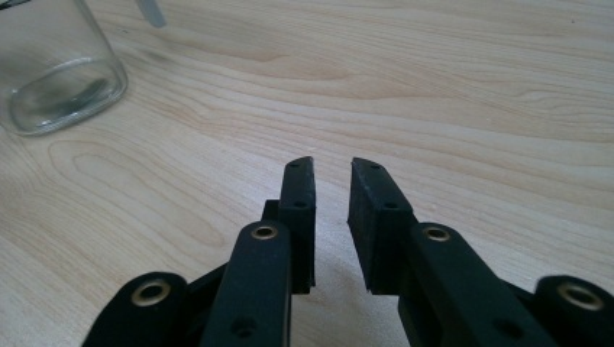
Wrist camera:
**Let me know the depth of the jar at (58, 80). Report lengths in metres. Number only.**
0.220

**camera distance: the spot at pixel (299, 190) less than the spot at pixel (427, 206)? Reply YES or NO.**
YES.

**Checking: how far is the spot at pixel (446, 145) from my camera right now? Report lengths in metres. Number only.**
0.169

